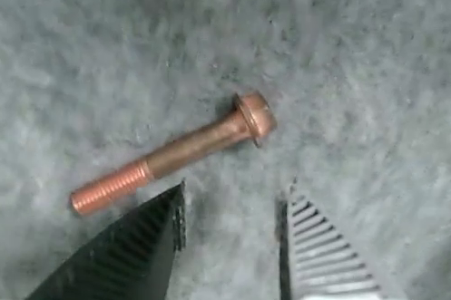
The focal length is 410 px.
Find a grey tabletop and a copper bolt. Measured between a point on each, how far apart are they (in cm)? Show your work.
Grey tabletop: at (55, 6), depth: about 12.4 cm
Copper bolt: at (176, 153), depth: about 15.1 cm
Offset in the image plane: about 5.8 cm
Depth offset = 15.1 - 12.4 = 2.7 cm
Total distance = sqrt(offset in the image plane^2 + depth offset^2) = sqrt(5.8^2 + 2.7^2) = 6.4 cm
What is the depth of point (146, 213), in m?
0.110
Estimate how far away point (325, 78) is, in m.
0.156
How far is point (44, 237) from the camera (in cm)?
15.5
